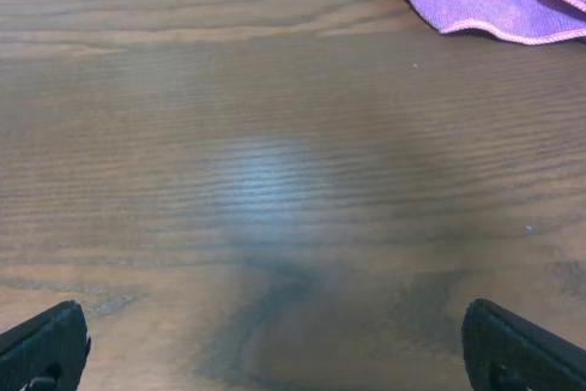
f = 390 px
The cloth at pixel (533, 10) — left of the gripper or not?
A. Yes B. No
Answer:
B
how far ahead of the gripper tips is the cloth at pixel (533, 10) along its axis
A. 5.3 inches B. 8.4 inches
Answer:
B
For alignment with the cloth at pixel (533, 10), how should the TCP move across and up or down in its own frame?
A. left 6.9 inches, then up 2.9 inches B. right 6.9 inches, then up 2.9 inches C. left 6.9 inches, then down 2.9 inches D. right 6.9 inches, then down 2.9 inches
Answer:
B
